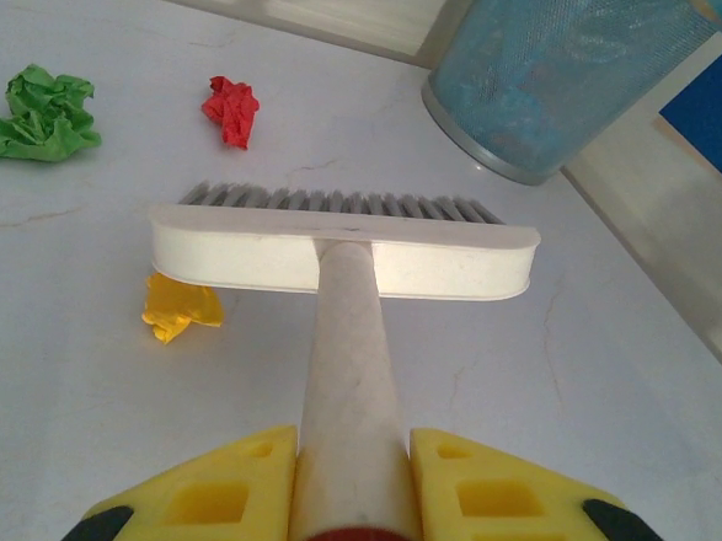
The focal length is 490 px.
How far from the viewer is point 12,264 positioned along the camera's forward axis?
24.2 centimetres

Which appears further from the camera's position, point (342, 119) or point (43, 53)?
point (342, 119)

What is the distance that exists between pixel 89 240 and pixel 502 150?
457 mm

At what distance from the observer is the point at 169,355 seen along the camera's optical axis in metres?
0.253

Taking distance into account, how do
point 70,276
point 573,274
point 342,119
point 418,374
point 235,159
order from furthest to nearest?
point 573,274 > point 342,119 > point 235,159 > point 418,374 > point 70,276

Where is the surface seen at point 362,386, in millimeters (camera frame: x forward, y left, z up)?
(103, 0, -25)

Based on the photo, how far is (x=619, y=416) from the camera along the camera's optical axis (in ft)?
1.350

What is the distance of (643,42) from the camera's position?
1.514ft

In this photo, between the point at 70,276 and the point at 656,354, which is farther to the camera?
the point at 656,354

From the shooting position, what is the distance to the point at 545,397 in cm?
38.0

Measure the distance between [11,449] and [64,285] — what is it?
8.6cm

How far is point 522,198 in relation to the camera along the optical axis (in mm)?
583

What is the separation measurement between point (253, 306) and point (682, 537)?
0.354 meters

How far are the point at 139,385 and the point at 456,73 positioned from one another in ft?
1.619

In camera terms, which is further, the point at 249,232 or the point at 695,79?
the point at 695,79

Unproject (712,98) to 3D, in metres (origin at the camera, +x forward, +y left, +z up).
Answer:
(0.613, -0.442, 0.216)

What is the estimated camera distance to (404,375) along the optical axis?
32.4 cm

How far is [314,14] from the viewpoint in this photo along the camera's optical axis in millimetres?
596

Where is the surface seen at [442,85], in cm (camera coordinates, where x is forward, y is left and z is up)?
(59.2, -9.9, 22.6)

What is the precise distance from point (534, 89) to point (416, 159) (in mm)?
145

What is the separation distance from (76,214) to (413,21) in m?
0.553

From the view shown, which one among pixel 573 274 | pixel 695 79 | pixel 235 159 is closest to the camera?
pixel 235 159

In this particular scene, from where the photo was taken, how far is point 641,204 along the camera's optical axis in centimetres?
68.4
